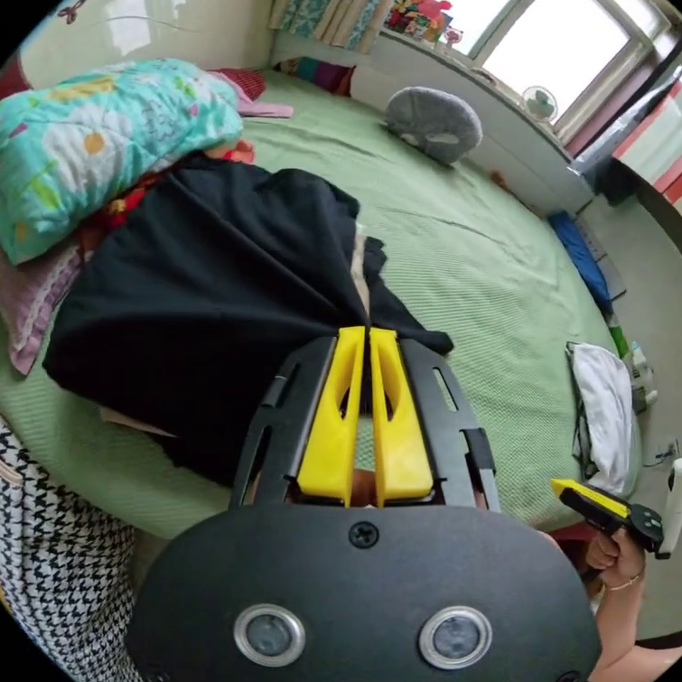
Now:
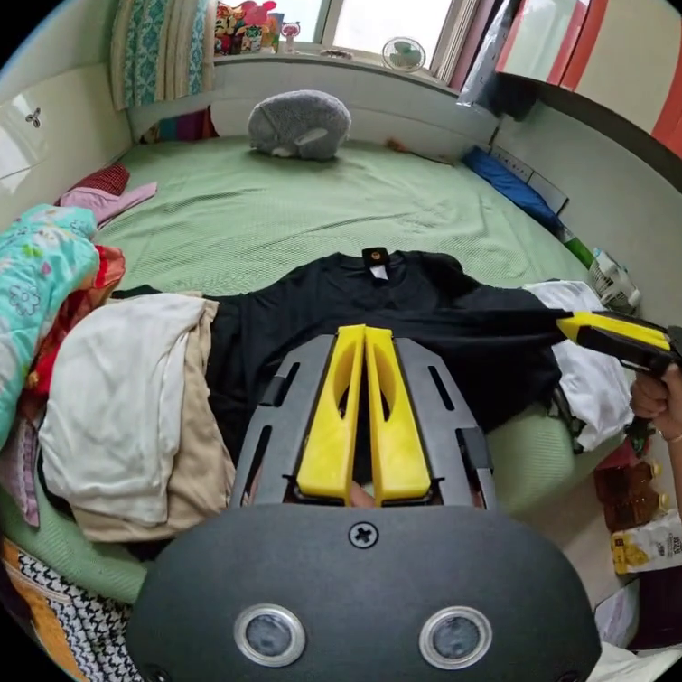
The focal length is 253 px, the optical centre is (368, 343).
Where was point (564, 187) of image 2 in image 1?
[626, 279]
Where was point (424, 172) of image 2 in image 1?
[518, 214]
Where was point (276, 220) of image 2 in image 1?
[407, 195]
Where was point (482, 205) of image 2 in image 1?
[558, 264]
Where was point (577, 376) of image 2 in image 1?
[604, 429]
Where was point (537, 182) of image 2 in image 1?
[605, 265]
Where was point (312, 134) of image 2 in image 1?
[444, 136]
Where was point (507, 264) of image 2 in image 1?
[568, 322]
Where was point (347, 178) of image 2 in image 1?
[460, 189]
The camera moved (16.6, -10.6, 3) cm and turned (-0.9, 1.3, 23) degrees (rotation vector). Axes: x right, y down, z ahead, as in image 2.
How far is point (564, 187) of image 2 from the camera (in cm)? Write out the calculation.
Same point in image 1: (626, 279)
Lens distortion: too large to triangulate
Estimated depth ≈ 109.5 cm
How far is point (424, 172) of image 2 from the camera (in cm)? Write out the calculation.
Same point in image 1: (518, 214)
Lens distortion: too large to triangulate
Estimated depth ≈ 113.2 cm
